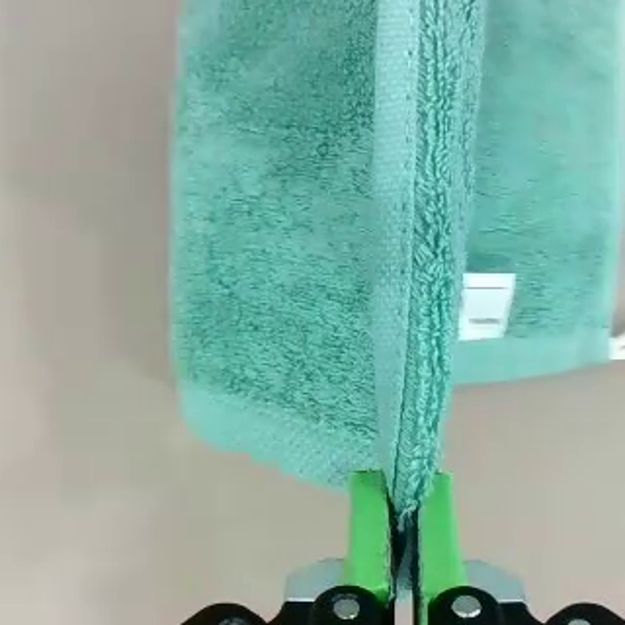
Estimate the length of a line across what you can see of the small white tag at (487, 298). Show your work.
Real size ≈ 2.6 cm
Endpoints: (487, 274), (487, 338)
Size in pixels = 338 - 274 = 64 px
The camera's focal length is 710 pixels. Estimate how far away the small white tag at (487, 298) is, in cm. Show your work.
Depth = focal length * real size / size in pixels = 710 * 2.6 / 64 = 28.8 cm
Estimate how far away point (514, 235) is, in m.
0.275
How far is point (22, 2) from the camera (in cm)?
20.7
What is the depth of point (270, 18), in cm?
20.1
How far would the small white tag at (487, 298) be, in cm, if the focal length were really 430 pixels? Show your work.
Depth = focal length * real size / size in pixels = 430 * 2.6 / 64 = 17.5 cm
